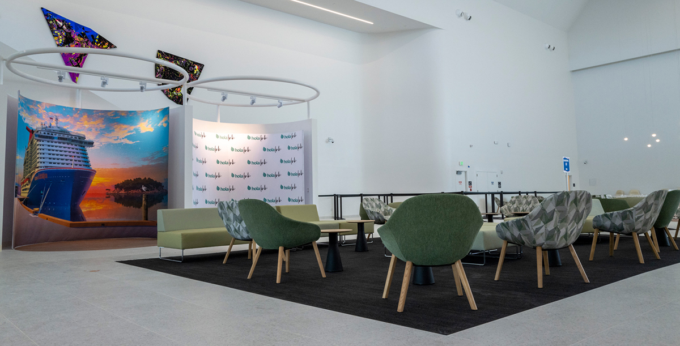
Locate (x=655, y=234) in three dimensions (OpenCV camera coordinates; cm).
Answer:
(383, 75, 547)

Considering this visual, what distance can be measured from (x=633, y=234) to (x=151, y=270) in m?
4.81

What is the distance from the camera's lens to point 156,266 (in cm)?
488

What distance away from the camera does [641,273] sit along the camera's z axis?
3.79 m

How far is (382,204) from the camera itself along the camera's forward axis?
22.7 ft

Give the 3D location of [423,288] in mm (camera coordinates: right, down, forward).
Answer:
(619, 856, 3342)

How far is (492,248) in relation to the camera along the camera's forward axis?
4.43 m

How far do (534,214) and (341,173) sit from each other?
11.4 m

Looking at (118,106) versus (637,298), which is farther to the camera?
(118,106)

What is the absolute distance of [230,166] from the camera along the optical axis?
9.42 m

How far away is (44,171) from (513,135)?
48.2ft

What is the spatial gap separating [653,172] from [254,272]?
17.1 meters

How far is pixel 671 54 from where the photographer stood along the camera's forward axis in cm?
1608

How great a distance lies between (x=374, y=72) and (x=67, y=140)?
9947 millimetres

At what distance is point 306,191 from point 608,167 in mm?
13861

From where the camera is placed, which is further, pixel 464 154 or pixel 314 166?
pixel 464 154

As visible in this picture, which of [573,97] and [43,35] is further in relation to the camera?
[573,97]

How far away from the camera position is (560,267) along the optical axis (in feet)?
13.6

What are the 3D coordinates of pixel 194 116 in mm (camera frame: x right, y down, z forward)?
(-3900, -1520, 12109)

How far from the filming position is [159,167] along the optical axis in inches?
322

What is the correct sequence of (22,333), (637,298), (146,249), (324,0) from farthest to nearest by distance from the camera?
(324,0) > (146,249) > (637,298) > (22,333)

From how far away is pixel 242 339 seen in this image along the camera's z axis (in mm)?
2180

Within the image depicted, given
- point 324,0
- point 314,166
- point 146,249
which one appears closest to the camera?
point 146,249
